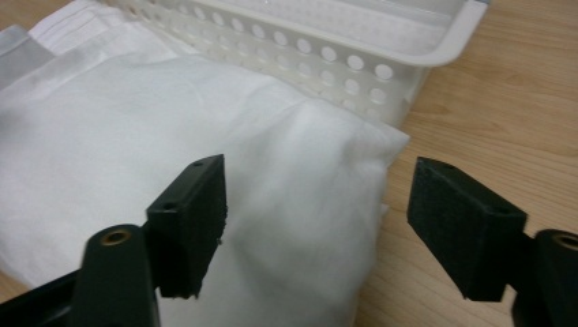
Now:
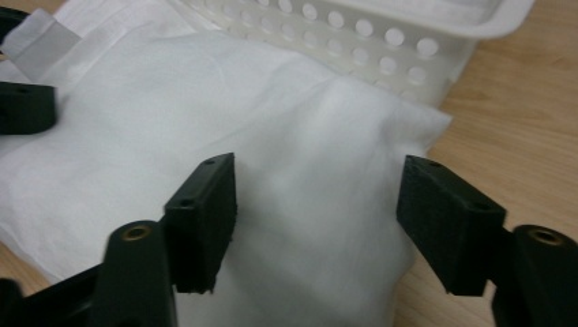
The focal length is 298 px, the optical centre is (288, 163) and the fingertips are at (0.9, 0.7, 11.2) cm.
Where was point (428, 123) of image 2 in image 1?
[388, 141]
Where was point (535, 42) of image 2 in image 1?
[491, 60]
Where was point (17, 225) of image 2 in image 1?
[5, 246]
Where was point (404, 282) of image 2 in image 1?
[370, 284]
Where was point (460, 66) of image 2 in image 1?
[412, 88]
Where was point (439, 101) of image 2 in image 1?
[400, 118]
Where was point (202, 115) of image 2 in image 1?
[180, 135]
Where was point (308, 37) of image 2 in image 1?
[281, 60]
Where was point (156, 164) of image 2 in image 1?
[137, 182]
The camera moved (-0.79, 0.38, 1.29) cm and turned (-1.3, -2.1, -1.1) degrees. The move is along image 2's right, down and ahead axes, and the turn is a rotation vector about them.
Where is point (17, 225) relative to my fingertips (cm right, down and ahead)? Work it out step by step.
Same point in image 1: (5, 246)
Lens distortion: small
Corrected for the turn = (5, 246) rotated by (1.3, 2.1, 1.1) degrees = (25, 231)
Shift in x = 25 - 17 = 8 px, too small to triangulate
Estimated depth ~ 11.5 cm
Right of the camera = (x - centre x) * depth / focal length = (17 - 288) * 11.5 / 298 = -10.5 cm
Down from the camera = (y - centre y) * depth / focal length = (225 - 163) * 11.5 / 298 = 2.4 cm
From the fingertips = (right, down, depth) - fingertips = (-10.5, 2.4, 11.5) - (0.9, 0.7, 11.2) = (-11.4, 1.7, 0.3) cm
Between the fingers? no
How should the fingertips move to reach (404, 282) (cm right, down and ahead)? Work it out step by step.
Same point in image 1: (370, 284)
Lens distortion: small
Corrected for the turn = (370, 284) rotated by (1.3, 2.1, 1.1) degrees = (379, 279)
Shift in x = 379 - 404 = -25 px
Pixels from centre = 379 - 288 = 91 px
Depth = (focal length * move right - pixels from centre * move ahead) / shift = (298 * (-0.79) - 91 * 1.29) / (-25) = (-235.42 - 117.39) / (-25) = -352.81 / (-25) = 14.1 cm
Right of the camera = (x - centre x) * depth / focal length = (404 - 288) * 14.1 / 298 = 5.5 cm
Down from the camera = (y - centre y) * depth / focal length = (282 - 163) * 14.1 / 298 = 5.6 cm
From the fingertips = (right, down, depth) - fingertips = (5.5, 5.6, 14.1) - (0.9, 0.7, 11.2) = (4.6, 4.9, 2.9) cm
Between the fingers? no
